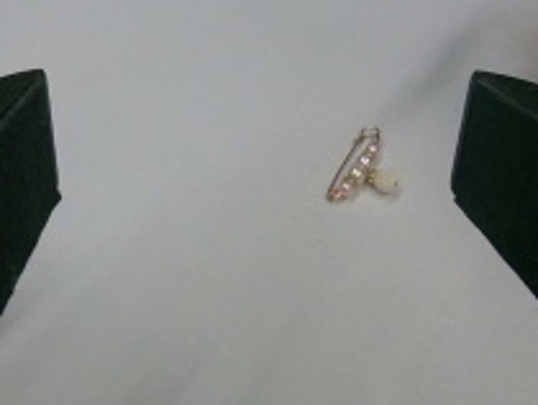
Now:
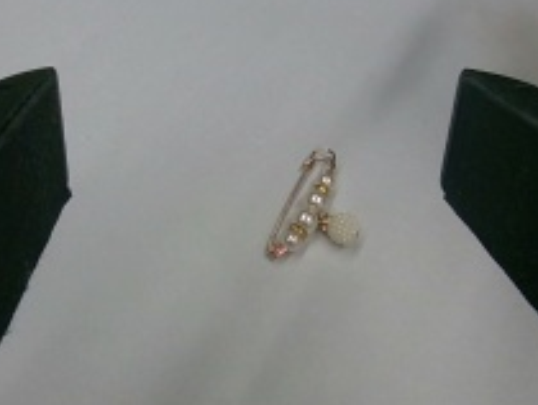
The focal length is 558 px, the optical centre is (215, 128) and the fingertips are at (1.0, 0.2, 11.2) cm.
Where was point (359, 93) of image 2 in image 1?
[400, 90]
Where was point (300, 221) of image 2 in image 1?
[352, 174]
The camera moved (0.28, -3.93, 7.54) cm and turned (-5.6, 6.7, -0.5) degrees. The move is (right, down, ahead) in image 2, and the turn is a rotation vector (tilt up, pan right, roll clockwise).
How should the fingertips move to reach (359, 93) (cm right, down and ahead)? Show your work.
Same point in image 1: (400, 90)
Lens distortion: small
Corrected for the turn = (400, 90) rotated by (5.6, -6.7, 0.5) degrees = (332, 38)
Parallax in y = 38 - 93 = -55 px
Pixels from centre = 38 - 128 = -90 px
Depth = (focal length · move down - pixels from centre · move ahead) / parallax = (558 · (-3.93) - (-90) · 7.54) / (-55) = (-2192.94 - (-678.6)) / (-55) = -1514.34 / (-55) = 27.5 cm
Right of the camera = (x - centre x) · depth / focal length = (359 - 215) · 27.5 / 558 = 7.1 cm
Down from the camera = (y - centre y) · depth / focal length = (93 - 128) · 27.5 / 558 = -1.7 cm
Offset = (right, down, depth) - fingertips = (7.1, -1.7, 27.5) - (1.0, 0.2, 11.2) = (6.1, -1.9, 16.3) cm
If I closed now, would that point be between the fingertips? no
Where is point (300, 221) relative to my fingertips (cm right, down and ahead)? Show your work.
Same point in image 1: (352, 174)
Lens distortion: small
Corrected for the turn = (352, 174) rotated by (5.6, -6.7, 0.5) degrees = (284, 120)
Parallax in y = 120 - 221 = -101 px
Pixels from centre = 120 - 128 = -8 px
Depth = (focal length · move down - pixels from centre · move ahead) / parallax = (558 · (-3.93) - (-8) · 7.54) / (-101) = (-2192.94 - (-60.32)) / (-101) = -2132.62 / (-101) = 21.1 cm
Right of the camera = (x - centre x) · depth / focal length = (300 - 215) · 21.1 / 558 = 3.2 cm
Down from the camera = (y - centre y) · depth / focal length = (221 - 128) · 21.1 / 558 = 3.5 cm
Offset = (right, down, depth) - fingertips = (3.2, 3.5, 21.1) - (1.0, 0.2, 11.2) = (2.2, 3.3, 9.9) cm
If I closed now, would that point be between the fingertips? no
